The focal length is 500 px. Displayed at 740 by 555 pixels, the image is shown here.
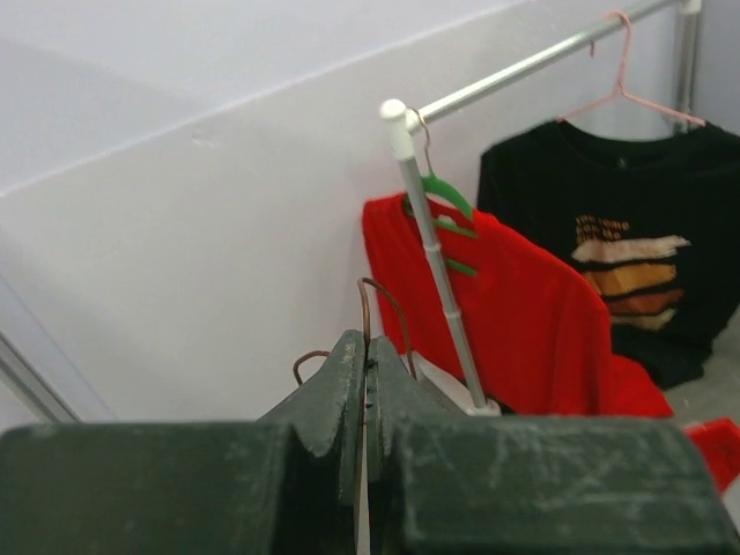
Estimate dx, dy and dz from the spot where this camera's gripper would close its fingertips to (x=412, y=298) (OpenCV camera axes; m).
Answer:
(0.068, 0.014, 0.628)

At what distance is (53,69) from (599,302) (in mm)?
657

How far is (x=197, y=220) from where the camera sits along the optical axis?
71.0 cm

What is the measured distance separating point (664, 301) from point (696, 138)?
0.890ft

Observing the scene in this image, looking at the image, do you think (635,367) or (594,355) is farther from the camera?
(635,367)

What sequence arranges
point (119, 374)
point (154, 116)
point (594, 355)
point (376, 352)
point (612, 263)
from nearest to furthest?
point (376, 352) < point (594, 355) < point (154, 116) < point (119, 374) < point (612, 263)

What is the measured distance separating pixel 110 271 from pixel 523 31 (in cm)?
71.5

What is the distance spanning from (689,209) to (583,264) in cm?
18.8

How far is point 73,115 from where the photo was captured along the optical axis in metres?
0.603

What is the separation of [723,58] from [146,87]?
92.5cm

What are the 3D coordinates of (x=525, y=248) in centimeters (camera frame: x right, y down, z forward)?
(16.5, -3.1, 53.0)

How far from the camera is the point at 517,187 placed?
82.5 cm

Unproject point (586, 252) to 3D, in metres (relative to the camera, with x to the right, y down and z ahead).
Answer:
(0.362, -0.041, 0.832)

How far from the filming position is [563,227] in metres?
0.819

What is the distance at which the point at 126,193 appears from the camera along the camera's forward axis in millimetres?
661

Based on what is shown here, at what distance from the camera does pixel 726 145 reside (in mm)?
636

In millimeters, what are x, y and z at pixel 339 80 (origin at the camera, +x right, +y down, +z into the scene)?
(-43, -280, 709)

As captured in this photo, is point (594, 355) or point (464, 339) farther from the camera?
point (464, 339)

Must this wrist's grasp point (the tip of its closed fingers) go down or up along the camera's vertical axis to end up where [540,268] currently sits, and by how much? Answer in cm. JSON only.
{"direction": "up", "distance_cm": 2.8}

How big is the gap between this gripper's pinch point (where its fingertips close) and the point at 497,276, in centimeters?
48.4

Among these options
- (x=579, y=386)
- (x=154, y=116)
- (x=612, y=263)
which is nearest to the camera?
(x=579, y=386)

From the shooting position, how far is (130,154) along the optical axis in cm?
64.5

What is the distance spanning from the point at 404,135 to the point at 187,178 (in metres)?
0.317

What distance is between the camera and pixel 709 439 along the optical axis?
2.156 feet

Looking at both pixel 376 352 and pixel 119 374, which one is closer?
pixel 376 352

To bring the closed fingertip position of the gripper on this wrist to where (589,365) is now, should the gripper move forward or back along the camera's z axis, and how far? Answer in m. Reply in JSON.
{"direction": "forward", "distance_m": 0.400}

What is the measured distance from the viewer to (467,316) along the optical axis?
703 mm
